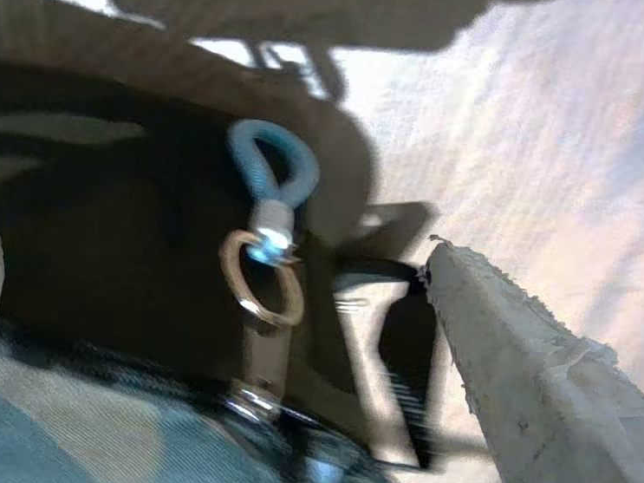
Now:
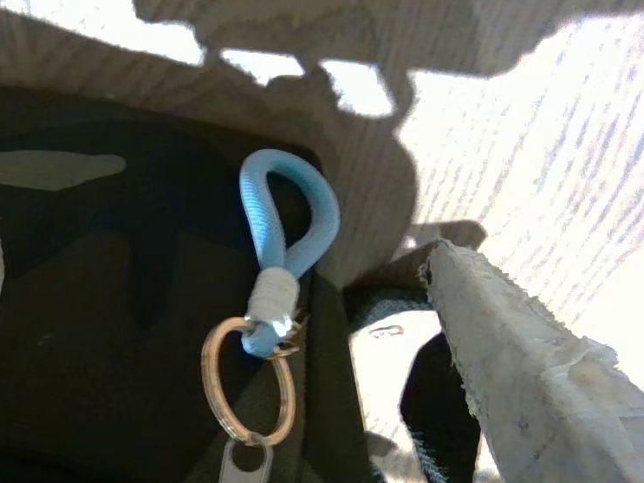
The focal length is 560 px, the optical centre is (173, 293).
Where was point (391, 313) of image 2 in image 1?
[358, 286]
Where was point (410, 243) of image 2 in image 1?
[374, 220]
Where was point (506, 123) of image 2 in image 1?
[457, 116]
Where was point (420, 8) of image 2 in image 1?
[390, 14]
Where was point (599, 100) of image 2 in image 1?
[530, 98]
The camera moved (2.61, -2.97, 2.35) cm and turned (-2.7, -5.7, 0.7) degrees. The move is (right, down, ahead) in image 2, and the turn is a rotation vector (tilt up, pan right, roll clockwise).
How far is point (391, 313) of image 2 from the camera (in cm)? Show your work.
Same point in image 1: (358, 286)
Lens distortion: small
Without the rotation = (358, 286) rotated by (2.7, 5.7, -0.7) degrees = (422, 256)
Parallax in y = 256 - 313 = -57 px
Pixels from centre = 256 - 293 = -37 px
Depth = (focal length * move down - pixels from centre * move ahead) / parallax = (560 * (-2.97) - (-37) * 2.35) / (-57) = (-1663.2 - (-86.95)) / (-57) = -1576.25 / (-57) = 27.7 cm
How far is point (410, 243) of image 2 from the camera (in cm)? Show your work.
Same point in image 1: (374, 220)
Lens distortion: small
Without the rotation = (374, 220) rotated by (2.7, 5.7, -0.7) degrees = (440, 186)
Parallax in y = 186 - 243 = -57 px
Pixels from centre = 186 - 293 = -107 px
Depth = (focal length * move down - pixels from centre * move ahead) / parallax = (560 * (-2.97) - (-107) * 2.35) / (-57) = (-1663.2 - (-251.45)) / (-57) = -1411.75 / (-57) = 24.8 cm
